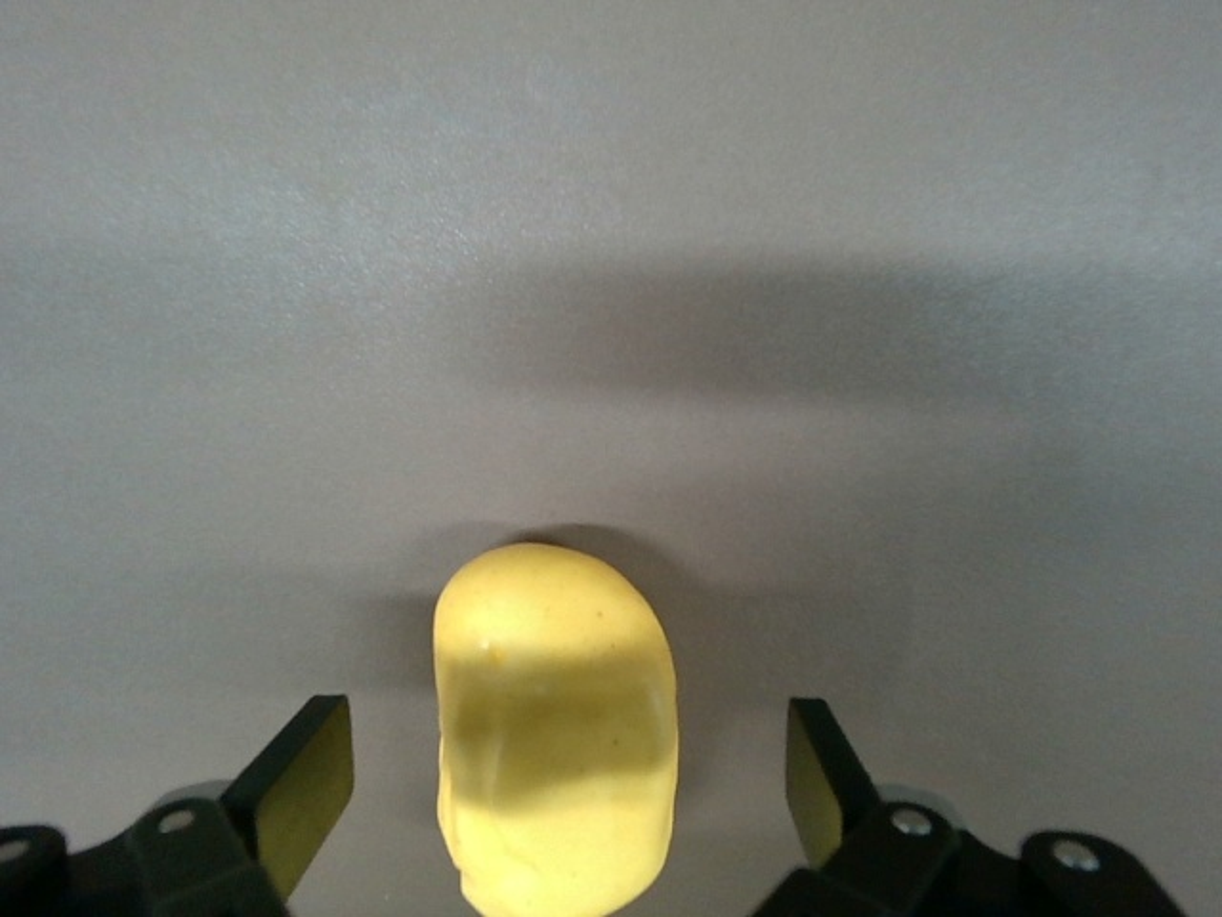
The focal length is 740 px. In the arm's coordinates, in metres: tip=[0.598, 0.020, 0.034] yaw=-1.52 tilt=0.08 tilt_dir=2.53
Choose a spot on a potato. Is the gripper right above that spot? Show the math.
Potato: at (556, 717)
Spot straight below the gripper: (570, 746)
Gap right in the picture ≈ 0.000 m
Gap up in the picture ≈ 0.013 m
Picture right, in the arm's axes = (cos(yaw), sin(yaw)) = (cos(-1.52), sin(-1.52)) = (0.051, -0.999)
Picture up, in the arm's axes = (-sin(yaw), cos(yaw)) = (0.999, 0.051)
Move = gap right · picture right + gap up · picture up = 0.000 · (0.051, -0.999) + 0.013 · (0.999, 0.051) = (0.013, 0.001) m
Goal = tip + move = (0.598, 0.020) + (0.013, 0.001) = (0.611, 0.021) m
Length of the move = √(0.013² + 0.001²) = 0.013 m
Lined up (within 0.02 m)? 0.013 < 0.02, so yes
